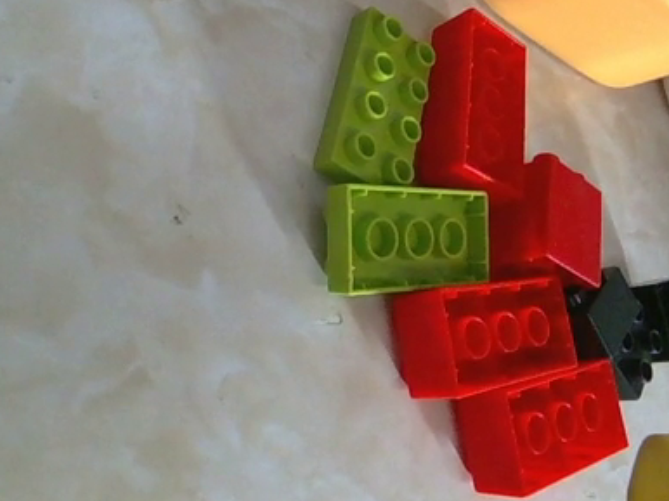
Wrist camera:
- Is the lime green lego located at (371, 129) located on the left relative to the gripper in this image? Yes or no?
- No
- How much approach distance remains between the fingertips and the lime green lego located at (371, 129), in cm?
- 13.9 centimetres
